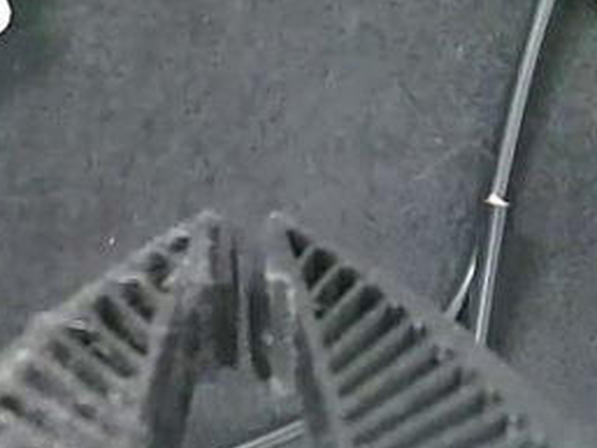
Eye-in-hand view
* **measured depth of point (140,425):** 10.2 cm
* **point (572,214) to point (217,147) straight line:** 6.5 cm
* **point (572,214) camera range:** 18.6 cm
* **dist point (140,425) to point (430,42):** 10.9 cm
* **point (430,42) depth (from camera):** 19.0 cm
